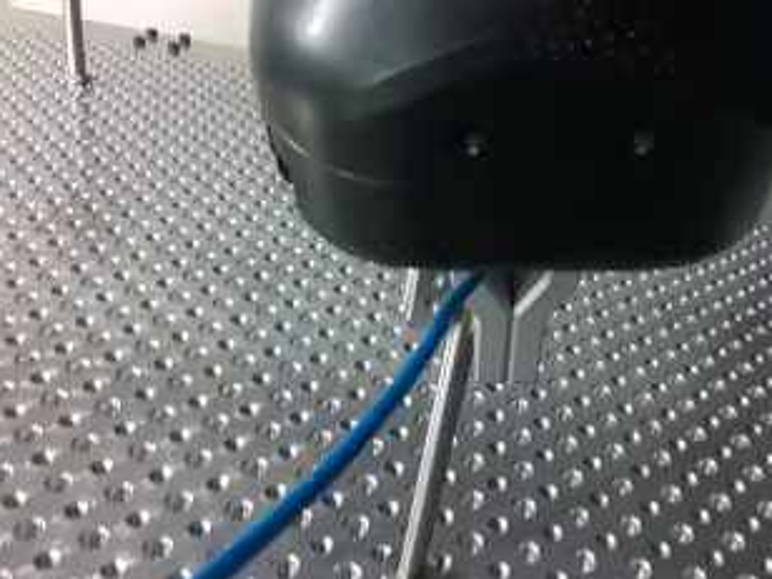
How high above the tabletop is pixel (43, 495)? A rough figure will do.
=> Roughly 0 millimeters
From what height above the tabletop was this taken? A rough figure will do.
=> Roughly 206 millimeters
